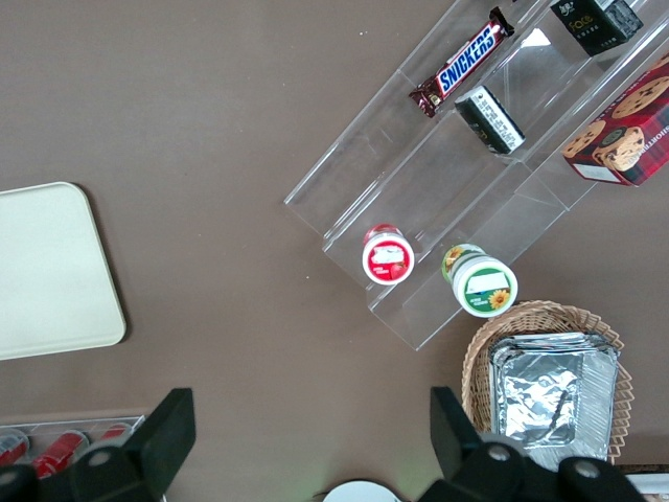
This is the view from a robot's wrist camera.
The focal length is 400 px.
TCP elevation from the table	44.9 cm.
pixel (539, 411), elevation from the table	6.0 cm.
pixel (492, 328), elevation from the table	5.5 cm.
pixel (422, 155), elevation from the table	8.7 cm.
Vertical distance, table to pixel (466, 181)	8.4 cm.
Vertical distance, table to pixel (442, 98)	4.7 cm.
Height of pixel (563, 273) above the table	0.0 cm.
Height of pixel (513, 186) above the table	14.7 cm.
